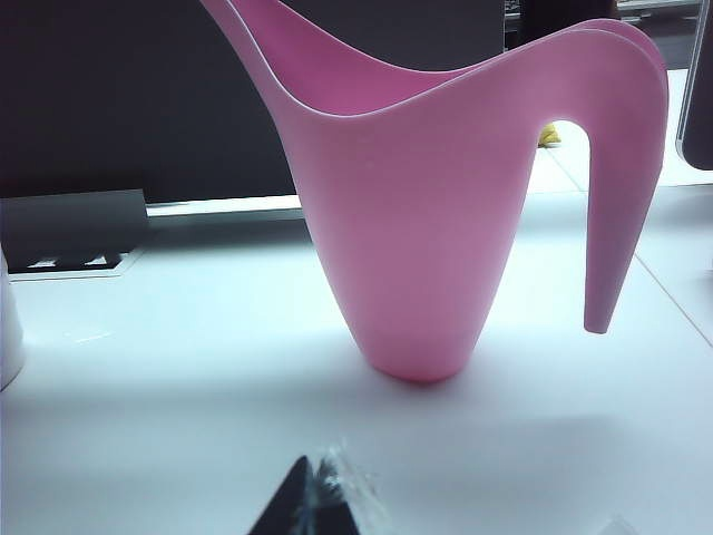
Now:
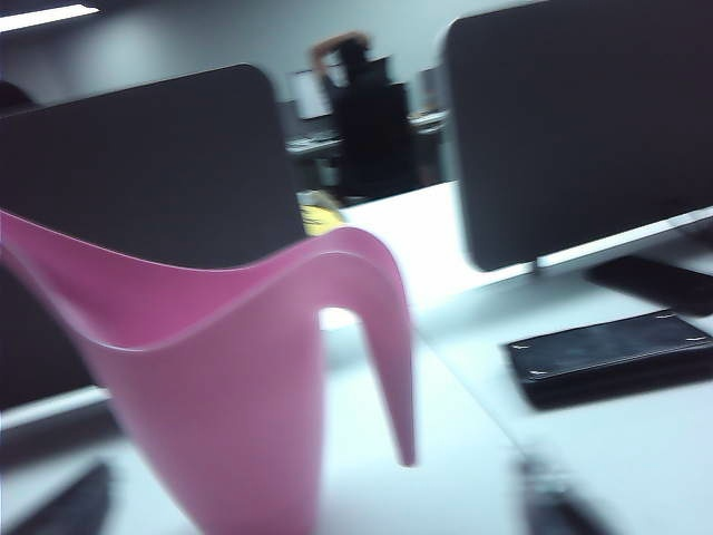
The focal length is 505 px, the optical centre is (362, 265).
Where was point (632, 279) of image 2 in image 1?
out of view
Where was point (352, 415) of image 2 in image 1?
[514, 279]
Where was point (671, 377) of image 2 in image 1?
out of view
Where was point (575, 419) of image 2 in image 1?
out of view
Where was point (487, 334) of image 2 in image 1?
[689, 237]
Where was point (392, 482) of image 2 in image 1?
[558, 349]
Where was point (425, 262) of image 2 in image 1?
hidden
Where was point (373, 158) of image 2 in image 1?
hidden
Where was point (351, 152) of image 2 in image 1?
[532, 31]
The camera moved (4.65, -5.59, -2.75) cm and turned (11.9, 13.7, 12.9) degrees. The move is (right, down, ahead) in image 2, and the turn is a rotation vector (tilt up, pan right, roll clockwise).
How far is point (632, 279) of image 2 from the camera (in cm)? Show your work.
In image 1: out of view, so can't triangulate
Estimated depth ≈ 61.0 cm
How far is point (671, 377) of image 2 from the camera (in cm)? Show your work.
In image 1: out of view, so can't triangulate
Estimated depth ≈ 44.9 cm
